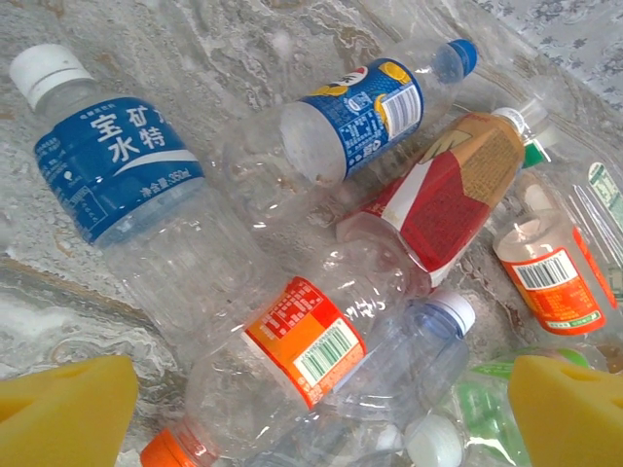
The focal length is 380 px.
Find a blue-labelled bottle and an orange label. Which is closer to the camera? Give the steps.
Blue-labelled bottle: at (128, 182), depth ≈ 16.0 cm
Orange label: at (304, 333), depth ≈ 18.6 cm
Depths: 16.0 < 18.6
Closer to the camera: blue-labelled bottle
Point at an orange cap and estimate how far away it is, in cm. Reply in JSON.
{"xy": [163, 452], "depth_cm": 16.9}
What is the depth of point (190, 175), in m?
0.179
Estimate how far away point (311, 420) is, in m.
0.234
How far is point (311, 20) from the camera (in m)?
0.293
